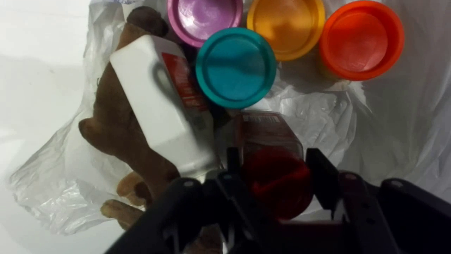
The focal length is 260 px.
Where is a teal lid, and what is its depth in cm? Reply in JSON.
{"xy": [235, 67], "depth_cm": 16.0}
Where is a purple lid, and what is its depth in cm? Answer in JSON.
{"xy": [205, 17], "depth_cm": 17.6}
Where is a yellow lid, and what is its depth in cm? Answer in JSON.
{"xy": [285, 26], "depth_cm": 17.3}
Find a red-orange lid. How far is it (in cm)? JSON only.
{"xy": [363, 40], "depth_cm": 17.2}
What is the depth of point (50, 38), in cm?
24.0
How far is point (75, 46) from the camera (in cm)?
24.0
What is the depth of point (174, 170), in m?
0.208
